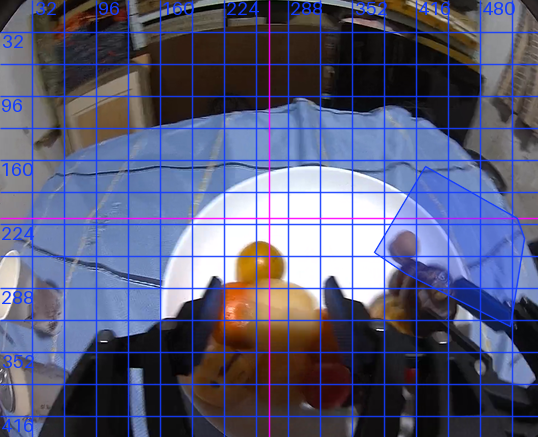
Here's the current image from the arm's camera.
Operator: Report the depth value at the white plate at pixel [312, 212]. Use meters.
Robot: 0.217
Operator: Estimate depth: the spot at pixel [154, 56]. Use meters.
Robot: 0.734
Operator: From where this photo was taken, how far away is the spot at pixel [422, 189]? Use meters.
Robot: 0.253
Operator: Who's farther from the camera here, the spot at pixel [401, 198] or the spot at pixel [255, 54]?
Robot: spot at pixel [255, 54]
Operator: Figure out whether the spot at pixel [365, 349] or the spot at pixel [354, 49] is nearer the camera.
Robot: spot at pixel [365, 349]
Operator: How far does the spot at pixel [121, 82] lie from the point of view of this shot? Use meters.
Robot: 0.752
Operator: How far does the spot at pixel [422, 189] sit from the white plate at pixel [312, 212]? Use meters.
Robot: 0.176
